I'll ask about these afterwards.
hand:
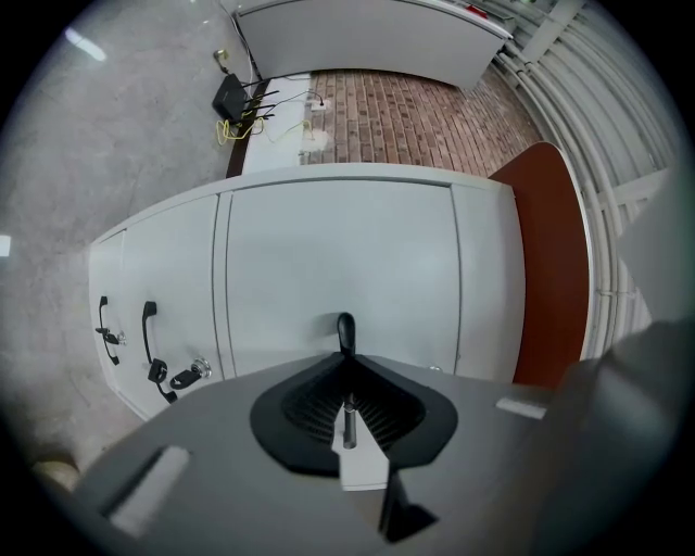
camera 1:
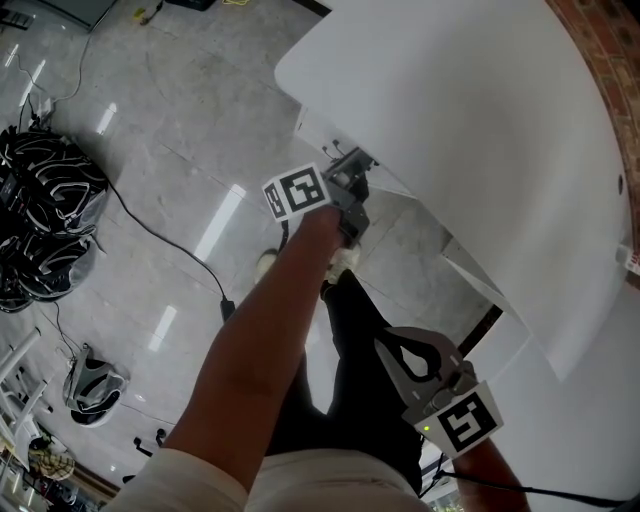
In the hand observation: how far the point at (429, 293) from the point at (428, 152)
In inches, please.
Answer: 35.7
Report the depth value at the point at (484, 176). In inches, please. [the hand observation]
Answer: 26.4
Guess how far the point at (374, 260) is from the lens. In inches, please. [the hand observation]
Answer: 4.3
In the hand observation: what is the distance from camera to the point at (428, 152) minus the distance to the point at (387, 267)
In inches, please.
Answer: 21.9
